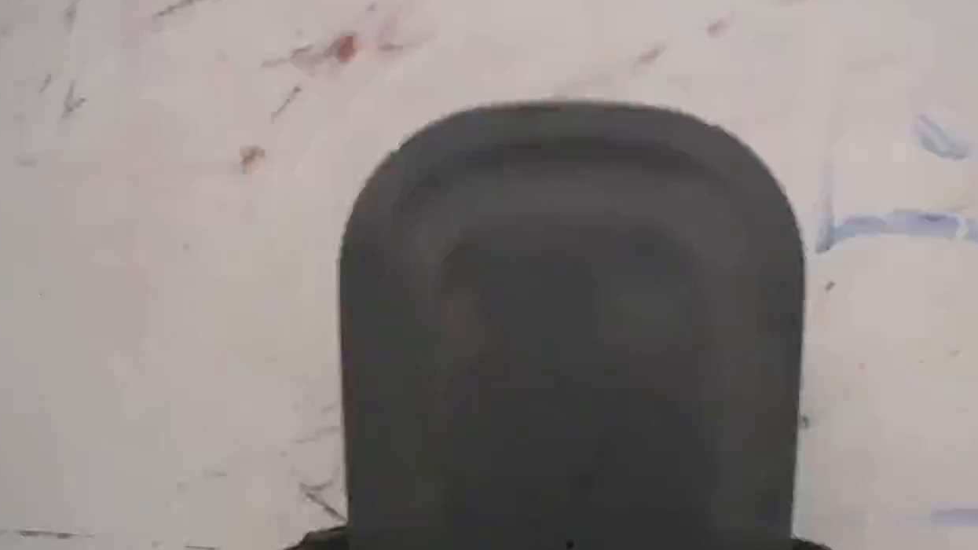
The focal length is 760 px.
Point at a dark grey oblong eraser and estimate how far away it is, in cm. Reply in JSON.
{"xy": [568, 279], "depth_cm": 9.1}
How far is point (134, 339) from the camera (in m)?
0.14
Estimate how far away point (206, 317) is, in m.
0.14
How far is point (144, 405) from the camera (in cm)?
14.1
